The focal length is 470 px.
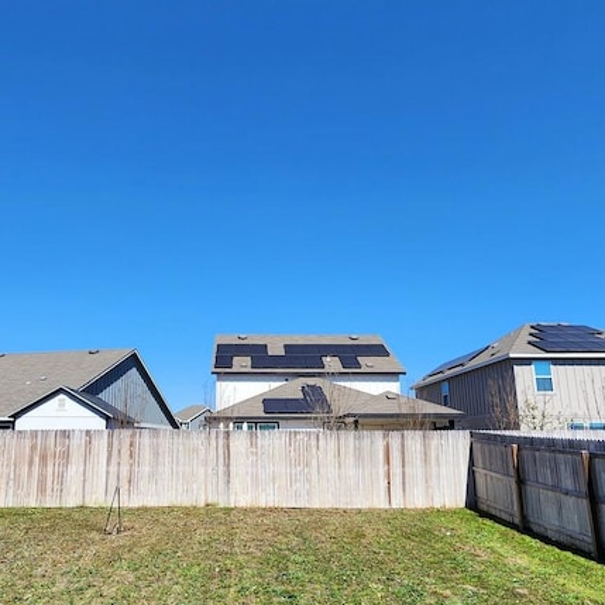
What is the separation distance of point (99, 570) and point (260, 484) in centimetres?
527

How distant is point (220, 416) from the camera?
19.8 m

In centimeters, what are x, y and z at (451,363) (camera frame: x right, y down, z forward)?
(779, 336, 2616)

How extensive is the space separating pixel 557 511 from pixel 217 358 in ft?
74.0

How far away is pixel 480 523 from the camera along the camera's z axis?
923 centimetres

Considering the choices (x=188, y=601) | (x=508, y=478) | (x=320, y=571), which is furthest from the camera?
(x=508, y=478)

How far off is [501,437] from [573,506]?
2.56 meters

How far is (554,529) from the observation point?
7786mm

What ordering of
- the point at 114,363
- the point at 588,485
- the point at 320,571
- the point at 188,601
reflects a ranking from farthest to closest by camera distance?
the point at 114,363 → the point at 588,485 → the point at 320,571 → the point at 188,601

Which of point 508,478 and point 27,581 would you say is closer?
point 27,581

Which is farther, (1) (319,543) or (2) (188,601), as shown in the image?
(1) (319,543)

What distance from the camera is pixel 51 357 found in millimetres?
22263

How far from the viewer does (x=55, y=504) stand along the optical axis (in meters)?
10.1

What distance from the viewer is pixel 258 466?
35.4ft

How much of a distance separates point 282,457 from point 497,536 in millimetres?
4639

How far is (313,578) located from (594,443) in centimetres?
457

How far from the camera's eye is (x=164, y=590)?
5124mm

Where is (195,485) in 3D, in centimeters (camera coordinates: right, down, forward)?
(-252, 431, 1054)

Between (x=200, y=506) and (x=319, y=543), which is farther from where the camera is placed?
(x=200, y=506)

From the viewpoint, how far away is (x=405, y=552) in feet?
23.3

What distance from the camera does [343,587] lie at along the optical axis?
5.40 m

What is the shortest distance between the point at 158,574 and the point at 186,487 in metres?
4.98

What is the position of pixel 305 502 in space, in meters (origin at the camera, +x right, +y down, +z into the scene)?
(0.04, 4.66, 10.65)
